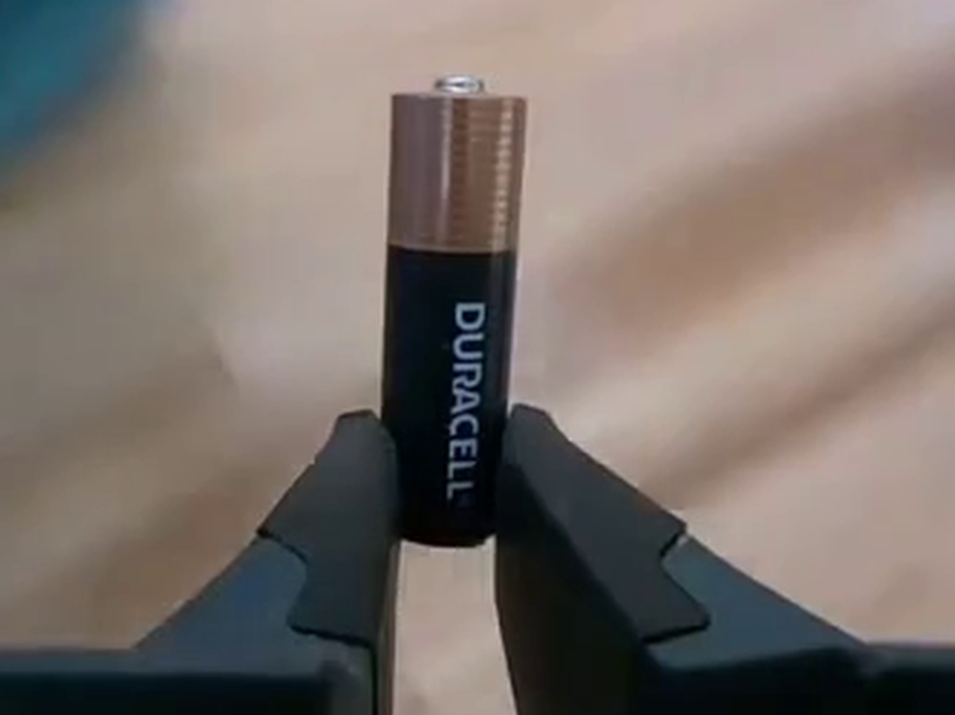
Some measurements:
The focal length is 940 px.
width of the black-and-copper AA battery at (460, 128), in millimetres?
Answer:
13 millimetres
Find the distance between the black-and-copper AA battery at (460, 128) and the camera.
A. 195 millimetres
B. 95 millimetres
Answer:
B
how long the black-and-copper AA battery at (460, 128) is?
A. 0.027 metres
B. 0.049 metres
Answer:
B
